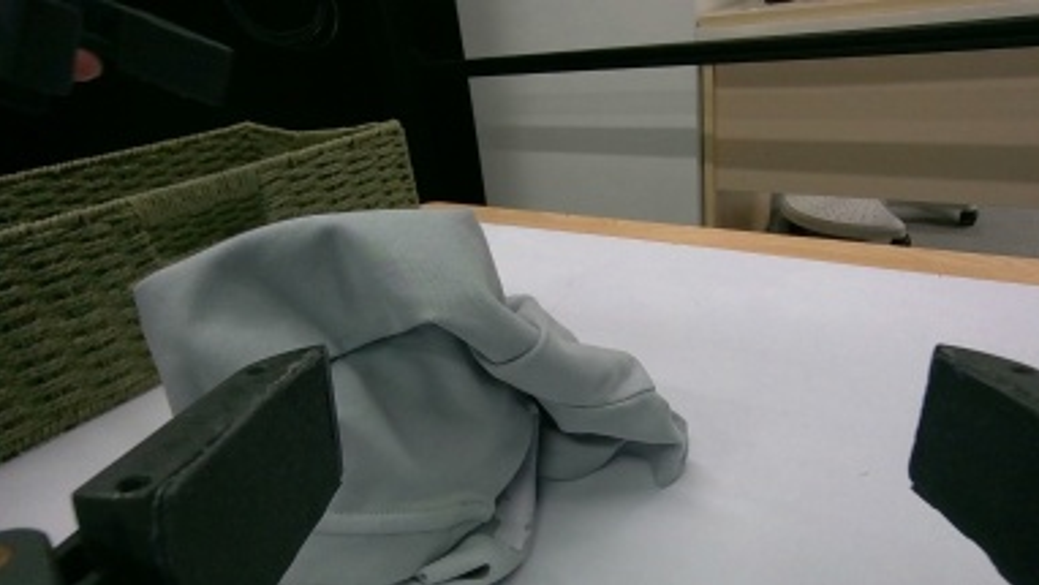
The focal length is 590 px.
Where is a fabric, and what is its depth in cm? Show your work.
Pixel: (485, 404)
Edges: (317, 219), (513, 567)
Span in the image = sqrt((513 - 317)^2 + (567 - 219)^2) = 399 px
Actual span ≈ 14.8 cm
Depth = focal length * actual span / span in the image = 590 * 14.8 / 399 = 21.9 cm
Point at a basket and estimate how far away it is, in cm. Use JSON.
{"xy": [104, 216], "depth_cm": 35.8}
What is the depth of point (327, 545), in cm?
20.9
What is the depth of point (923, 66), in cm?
119.9
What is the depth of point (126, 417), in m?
0.370
